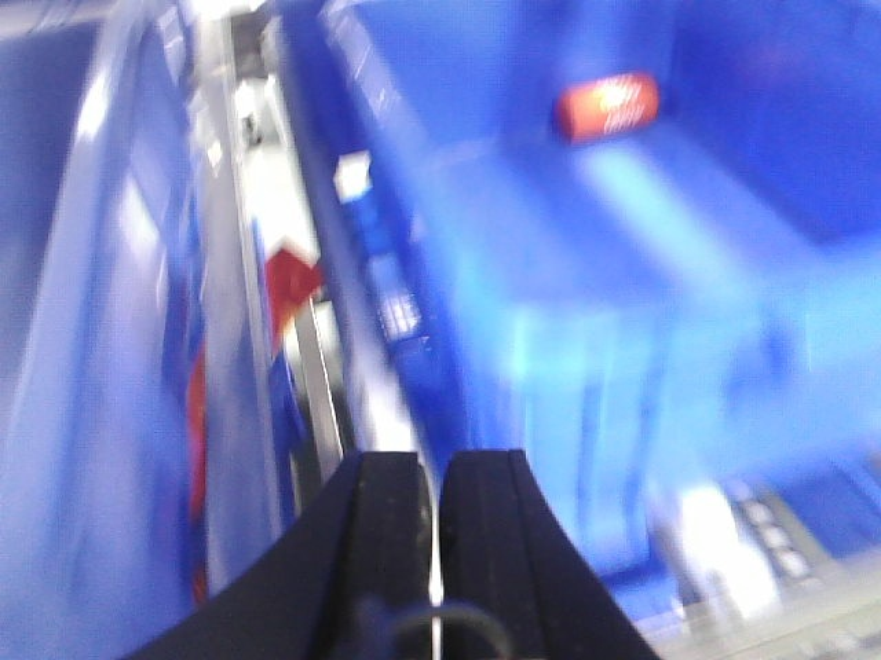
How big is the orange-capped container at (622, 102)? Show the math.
Real size ≈ 9.5 cm
Edges: (558, 119), (658, 93)
Apparent size = √((658 − 558)² + (119 − 93)²) = 103 px
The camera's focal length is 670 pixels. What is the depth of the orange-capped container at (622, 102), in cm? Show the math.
Depth = focal length × real size / apparent size = 670 × 9.5 / 103 = 61.8 cm
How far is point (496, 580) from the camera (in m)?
0.079
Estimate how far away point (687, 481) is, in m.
0.339
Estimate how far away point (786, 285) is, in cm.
24.9
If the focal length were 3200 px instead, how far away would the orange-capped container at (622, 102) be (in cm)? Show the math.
Depth = focal length × real size / apparent size = 3200 × 9.5 / 103 = 295.1 cm
